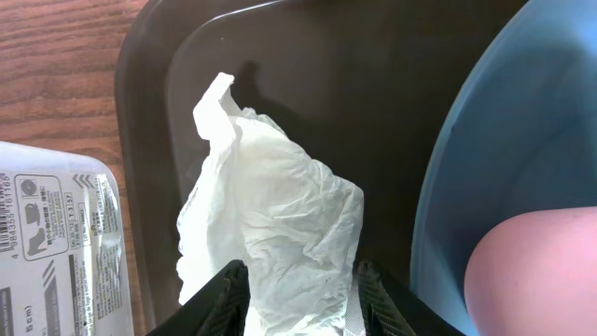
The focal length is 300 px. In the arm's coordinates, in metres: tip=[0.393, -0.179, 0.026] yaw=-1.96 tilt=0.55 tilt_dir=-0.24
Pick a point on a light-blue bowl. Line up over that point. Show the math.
Light-blue bowl: pixel (513, 167)
Where the gripper would land: (300, 269)
Offset right in the image ≈ 0.080 m
Offset up in the image ≈ 0.037 m
Image right, in the arm's axes = (cos(yaw), sin(yaw)) = (cos(-1.96), sin(-1.96)) = (-0.379, -0.925)
Image up, in the arm's axes = (-sin(yaw), cos(yaw)) = (0.925, -0.379)
Move = offset right × image right + offset up × image up = 0.080 × (-0.379, -0.925) + 0.037 × (0.925, -0.379) = (0.004, -0.088) m
Target = tip + move = (0.393, -0.179) + (0.004, -0.088) = (0.397, -0.267) m
Length of the move = √(0.004² + (-0.088)²) = 0.088 m
Lined up already (within 0.02 m)? 0.088 ≥ 0.02, so no
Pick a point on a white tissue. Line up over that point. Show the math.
White tissue: pixel (272, 211)
Where the gripper would land: (300, 269)
Offset right in the image ≈ -0.010 m
Offset up in the image ≈ 0.020 m
Image right, in the arm's axes = (cos(yaw), sin(yaw)) = (cos(-1.96), sin(-1.96)) = (-0.379, -0.925)
Image up, in the arm's axes = (-sin(yaw), cos(yaw)) = (0.925, -0.379)
Move = offset right × image right + offset up × image up = -0.010 × (-0.379, -0.925) + 0.020 × (0.925, -0.379) = (0.022, 0.002) m
Target = tip + move = (0.393, -0.179) + (0.022, 0.002) = (0.415, -0.177) m
Length of the move = √(0.022² + 0.002²) = 0.022 m
Lined up already (within 0.02 m)? 0.022 ≥ 0.02, so no
